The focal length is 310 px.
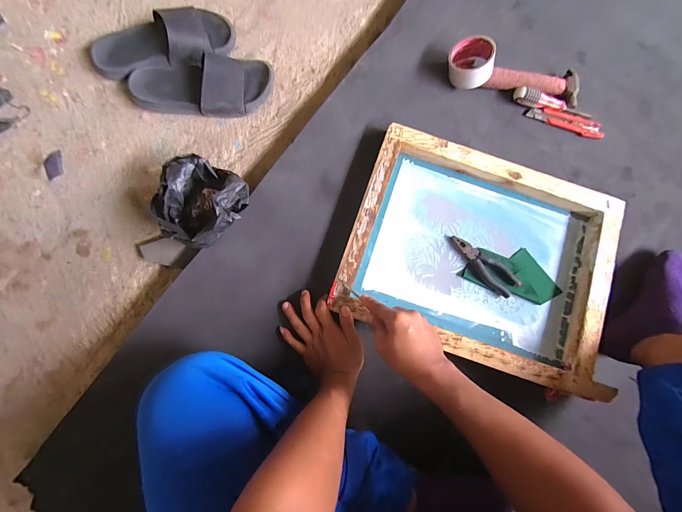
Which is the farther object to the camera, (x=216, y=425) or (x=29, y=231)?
(x=29, y=231)

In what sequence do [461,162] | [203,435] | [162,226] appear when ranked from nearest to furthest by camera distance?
[203,435] < [162,226] < [461,162]

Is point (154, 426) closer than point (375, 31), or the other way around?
point (154, 426)

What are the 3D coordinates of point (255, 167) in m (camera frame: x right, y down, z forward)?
(-0.175, -0.181, 0.625)

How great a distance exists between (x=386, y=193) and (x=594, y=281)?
400 millimetres

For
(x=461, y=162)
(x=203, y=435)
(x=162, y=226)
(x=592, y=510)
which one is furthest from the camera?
(x=461, y=162)

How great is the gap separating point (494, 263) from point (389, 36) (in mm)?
507

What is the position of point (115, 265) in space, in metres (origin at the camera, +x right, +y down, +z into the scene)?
(-0.429, 0.019, 0.580)

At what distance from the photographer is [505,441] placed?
1.096 ft

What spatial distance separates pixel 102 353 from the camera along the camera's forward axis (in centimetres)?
56.3

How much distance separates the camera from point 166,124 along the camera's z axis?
0.62m

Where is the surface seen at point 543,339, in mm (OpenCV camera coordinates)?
(373, 153, 562)

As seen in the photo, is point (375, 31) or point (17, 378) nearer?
point (17, 378)

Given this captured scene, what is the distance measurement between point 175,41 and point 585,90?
0.84 meters

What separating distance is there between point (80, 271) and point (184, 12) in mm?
535

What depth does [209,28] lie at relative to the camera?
24.04 inches

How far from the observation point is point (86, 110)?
0.61 m

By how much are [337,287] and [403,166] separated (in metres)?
0.28

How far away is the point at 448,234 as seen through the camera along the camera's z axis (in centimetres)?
58.9

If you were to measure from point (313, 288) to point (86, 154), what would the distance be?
20.43 inches

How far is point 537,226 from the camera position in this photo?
593 mm

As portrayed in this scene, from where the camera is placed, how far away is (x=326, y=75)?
65.2cm

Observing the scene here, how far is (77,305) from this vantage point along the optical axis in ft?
1.86
